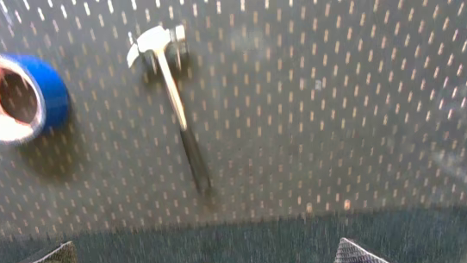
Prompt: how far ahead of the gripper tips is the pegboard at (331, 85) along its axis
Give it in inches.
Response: 10.0

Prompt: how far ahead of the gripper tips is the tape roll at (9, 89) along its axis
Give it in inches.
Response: 9.9

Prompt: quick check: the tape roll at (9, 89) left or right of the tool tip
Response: left

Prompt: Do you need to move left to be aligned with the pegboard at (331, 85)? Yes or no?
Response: No.

